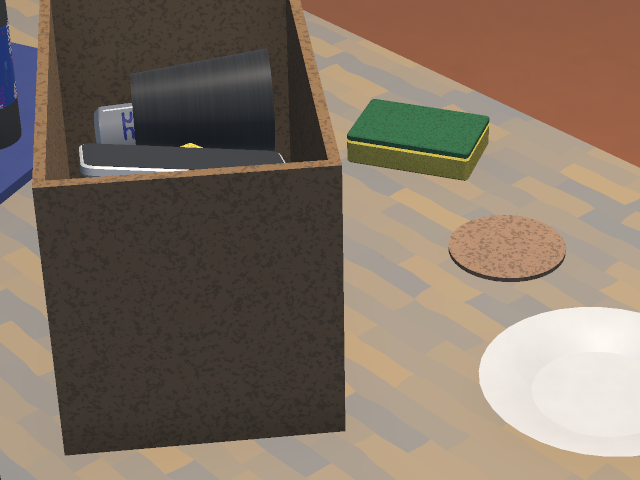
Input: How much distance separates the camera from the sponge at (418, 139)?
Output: 5.2 feet
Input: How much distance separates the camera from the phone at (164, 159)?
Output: 4.1 feet
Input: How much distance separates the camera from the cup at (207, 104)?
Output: 4.2 feet
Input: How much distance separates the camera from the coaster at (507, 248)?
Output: 4.8 feet
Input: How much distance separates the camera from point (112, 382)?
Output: 4.0 feet
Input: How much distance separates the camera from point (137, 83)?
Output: 4.3 feet
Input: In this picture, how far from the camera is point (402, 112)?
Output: 5.3 feet
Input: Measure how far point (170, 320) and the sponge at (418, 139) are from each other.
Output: 1.4 feet
